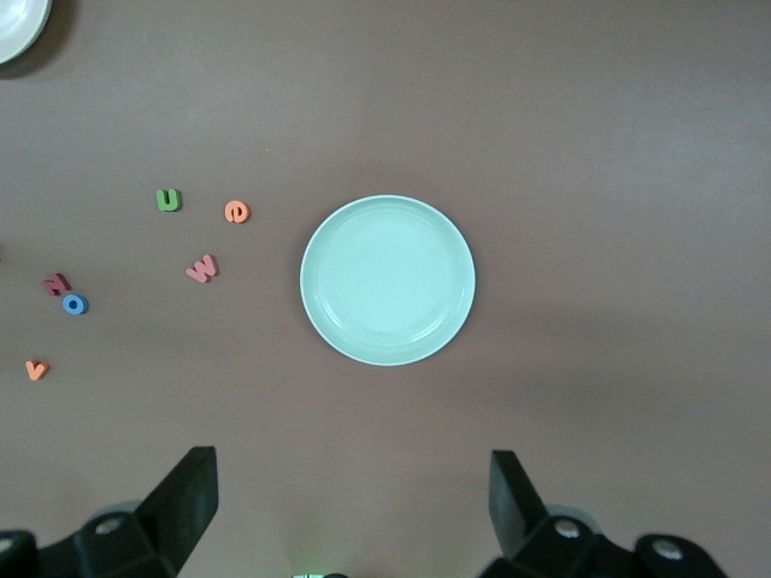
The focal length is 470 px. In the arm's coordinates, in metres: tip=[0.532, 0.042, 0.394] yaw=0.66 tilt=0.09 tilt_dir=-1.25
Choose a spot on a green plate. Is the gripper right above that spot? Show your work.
Green plate: at (387, 281)
Where the gripper would land: (385, 275)
Gap right in the picture ≈ 0.002 m
Gap up in the picture ≈ -0.007 m
Picture right, in the arm's axes = (cos(yaw), sin(yaw)) = (cos(0.66), sin(0.66)) = (0.790, 0.613)
Picture up, in the arm's axes = (-sin(yaw), cos(yaw)) = (-0.613, 0.790)
Move = gap right × picture right + gap up × picture up = 0.002 × (0.790, 0.613) + (-0.007) × (-0.613, 0.790) = (0.006, -0.004) m
Target = tip + move = (0.532, 0.042) + (0.006, -0.004) = (0.538, 0.038) m
Length of the move = √(0.006² + (-0.004)²) = 0.007 m
Lined up (within 0.02 m)? 0.007 < 0.02, so yes
